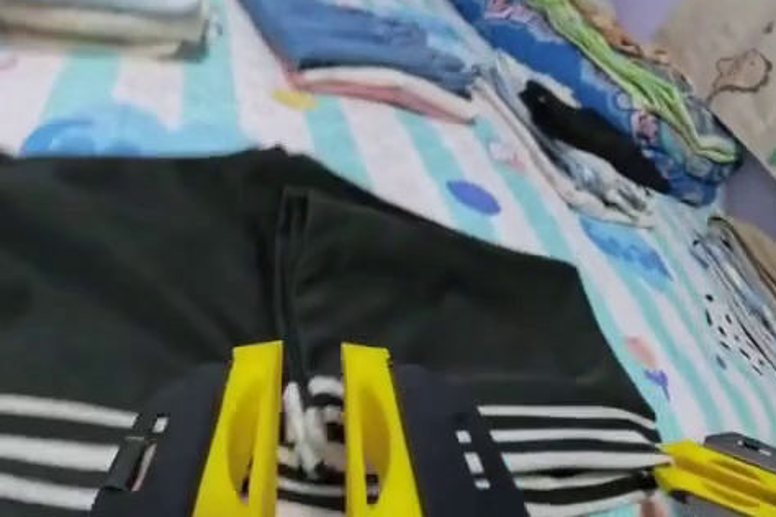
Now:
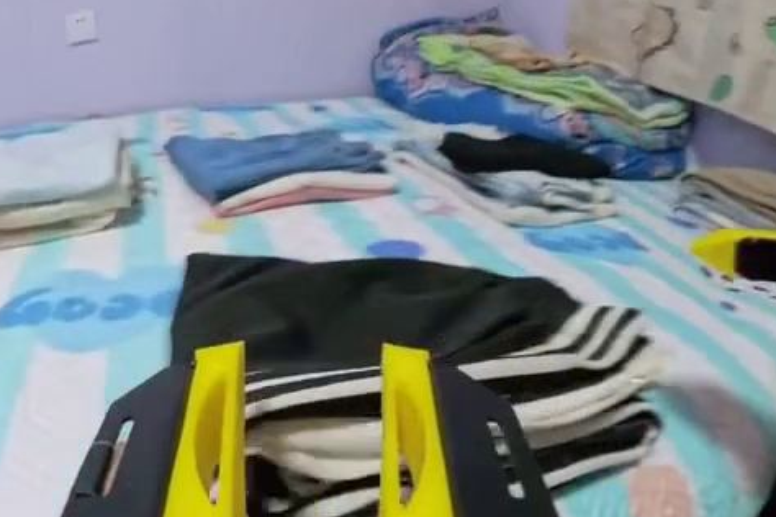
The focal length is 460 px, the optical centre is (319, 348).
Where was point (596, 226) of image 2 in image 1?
[635, 235]
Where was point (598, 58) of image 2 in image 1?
[679, 65]
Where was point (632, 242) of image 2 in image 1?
[660, 265]
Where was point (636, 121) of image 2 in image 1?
[693, 145]
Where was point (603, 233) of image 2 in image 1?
[639, 244]
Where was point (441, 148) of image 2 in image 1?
[523, 94]
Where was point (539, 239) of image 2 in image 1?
[591, 232]
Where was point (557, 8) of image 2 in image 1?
out of view
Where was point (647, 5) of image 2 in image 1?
[748, 47]
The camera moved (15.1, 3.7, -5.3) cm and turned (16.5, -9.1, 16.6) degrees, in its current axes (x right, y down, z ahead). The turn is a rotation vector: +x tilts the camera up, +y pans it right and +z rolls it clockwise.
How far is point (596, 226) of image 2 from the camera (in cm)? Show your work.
Match in image 1: (635, 235)
Lens distortion: too large to triangulate
Estimated depth ~ 77.9 cm
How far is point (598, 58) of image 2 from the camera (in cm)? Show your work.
Match in image 1: (679, 65)
Lens distortion: too large to triangulate
Estimated depth ~ 128.1 cm
